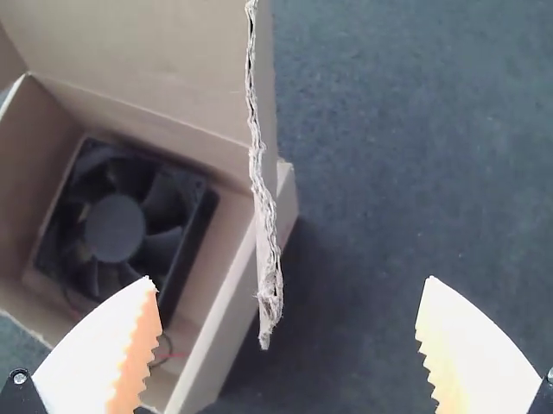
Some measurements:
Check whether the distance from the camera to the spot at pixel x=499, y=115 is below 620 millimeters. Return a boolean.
True
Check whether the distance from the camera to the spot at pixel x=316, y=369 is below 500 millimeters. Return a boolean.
True
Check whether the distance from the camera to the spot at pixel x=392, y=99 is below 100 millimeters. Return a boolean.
False
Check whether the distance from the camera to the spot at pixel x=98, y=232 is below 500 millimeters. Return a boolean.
True
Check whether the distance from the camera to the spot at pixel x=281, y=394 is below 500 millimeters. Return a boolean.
True
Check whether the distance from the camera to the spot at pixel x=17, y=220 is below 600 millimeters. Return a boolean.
True
